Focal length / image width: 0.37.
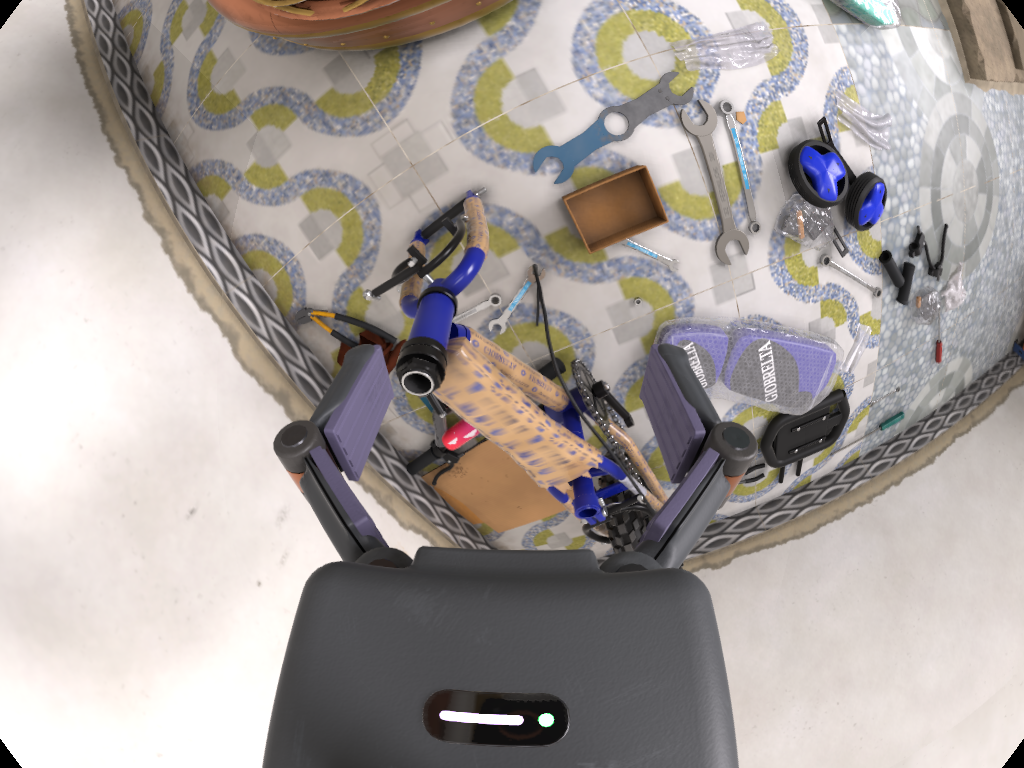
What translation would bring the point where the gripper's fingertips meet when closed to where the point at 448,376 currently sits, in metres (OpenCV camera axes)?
(-0.059, -0.001, 0.200)

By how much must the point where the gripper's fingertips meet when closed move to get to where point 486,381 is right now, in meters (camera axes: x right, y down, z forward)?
(-0.025, 0.003, 0.208)

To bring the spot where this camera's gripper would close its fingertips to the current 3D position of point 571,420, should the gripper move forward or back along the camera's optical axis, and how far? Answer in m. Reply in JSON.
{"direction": "forward", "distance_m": 0.424}

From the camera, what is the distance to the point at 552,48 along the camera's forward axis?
1.249 feet

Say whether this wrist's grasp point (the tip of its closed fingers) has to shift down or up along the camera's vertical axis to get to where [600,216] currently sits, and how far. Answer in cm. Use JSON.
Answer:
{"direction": "up", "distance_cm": 25.1}

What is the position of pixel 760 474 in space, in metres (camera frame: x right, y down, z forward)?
(0.677, 0.246, 0.847)

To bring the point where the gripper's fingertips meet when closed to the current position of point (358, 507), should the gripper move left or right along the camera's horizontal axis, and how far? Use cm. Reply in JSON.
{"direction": "left", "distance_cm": 3.6}

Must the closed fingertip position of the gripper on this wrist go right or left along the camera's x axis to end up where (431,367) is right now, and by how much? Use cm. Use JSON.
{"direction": "left", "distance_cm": 6.3}

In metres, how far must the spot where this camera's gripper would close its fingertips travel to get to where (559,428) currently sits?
0.289

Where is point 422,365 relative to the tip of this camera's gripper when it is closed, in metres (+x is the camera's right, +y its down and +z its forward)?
(-0.069, -0.009, 0.143)

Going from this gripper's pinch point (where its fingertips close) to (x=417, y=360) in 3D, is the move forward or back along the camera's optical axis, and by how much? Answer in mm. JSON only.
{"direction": "forward", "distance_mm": 145}

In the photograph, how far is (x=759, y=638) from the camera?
25.77 inches

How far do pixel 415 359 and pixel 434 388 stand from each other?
2.9 centimetres

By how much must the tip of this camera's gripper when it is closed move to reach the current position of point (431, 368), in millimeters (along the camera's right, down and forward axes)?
(-63, -6, 146)

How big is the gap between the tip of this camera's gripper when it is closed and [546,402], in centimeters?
39.9

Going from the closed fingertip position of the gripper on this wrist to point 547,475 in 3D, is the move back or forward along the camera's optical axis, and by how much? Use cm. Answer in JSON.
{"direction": "forward", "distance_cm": 31.9}

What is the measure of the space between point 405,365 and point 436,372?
0.082 ft

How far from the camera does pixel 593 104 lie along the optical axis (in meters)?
0.429

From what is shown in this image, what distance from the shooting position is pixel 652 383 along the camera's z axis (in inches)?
4.92
